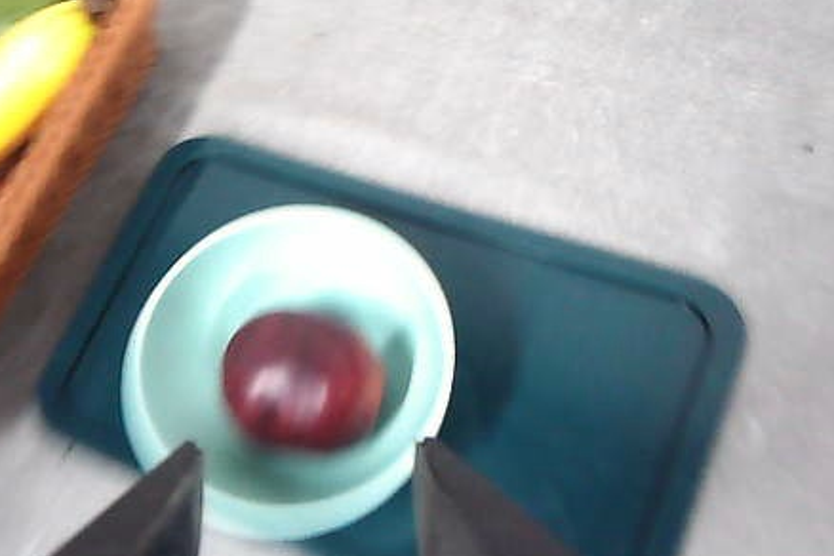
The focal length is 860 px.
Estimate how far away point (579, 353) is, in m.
0.34
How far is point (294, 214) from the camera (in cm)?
33.5
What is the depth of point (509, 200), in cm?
37.7
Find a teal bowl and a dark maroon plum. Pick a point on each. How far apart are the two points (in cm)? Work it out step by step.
Teal bowl: pixel (179, 339), depth ≈ 34.0 cm
Dark maroon plum: pixel (303, 379), depth ≈ 30.5 cm
Gap across the image ≈ 5.0 cm
Depth gap = 34.0 − 30.5 = 3.5 cm
Distance = √(gap across the image² + depth gap²) = √(5.0² + 3.5²) = 6.1 cm
